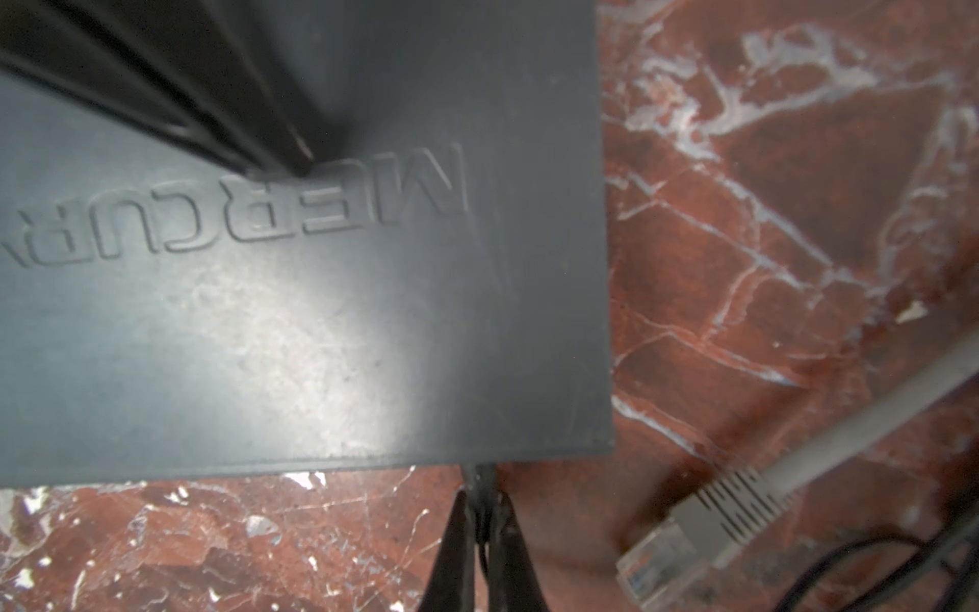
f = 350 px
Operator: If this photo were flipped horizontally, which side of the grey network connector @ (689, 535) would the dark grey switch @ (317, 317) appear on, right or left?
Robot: right
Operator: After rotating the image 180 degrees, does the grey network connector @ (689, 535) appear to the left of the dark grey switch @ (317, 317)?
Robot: yes
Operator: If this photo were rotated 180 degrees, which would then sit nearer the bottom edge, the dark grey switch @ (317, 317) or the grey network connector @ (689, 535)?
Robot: the dark grey switch
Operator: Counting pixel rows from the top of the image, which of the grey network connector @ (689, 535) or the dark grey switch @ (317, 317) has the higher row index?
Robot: the grey network connector
